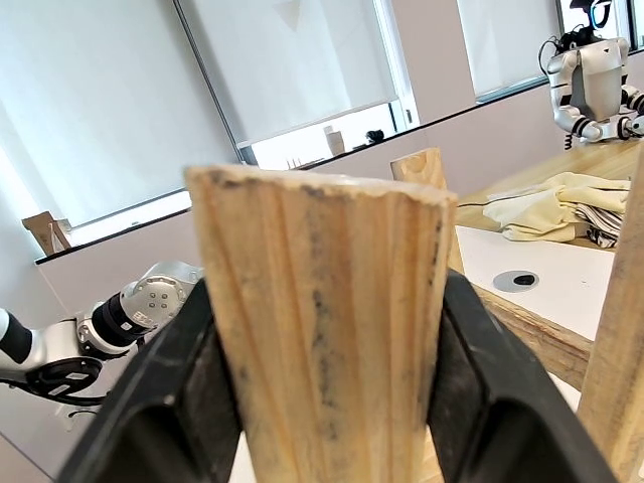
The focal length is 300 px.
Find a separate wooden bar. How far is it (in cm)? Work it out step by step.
Position in the image: (327, 266)
Edges: (217, 321), (436, 341)
Size in the image = √((436 - 217)² + (341 - 321)²) = 220 px
Actual size ≈ 4.5 cm
Depth = focal length × actual size / size in the image = 300 × 4.5 / 220 = 6.1 cm
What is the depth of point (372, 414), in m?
0.066
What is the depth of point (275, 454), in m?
0.070
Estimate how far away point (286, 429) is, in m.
0.068
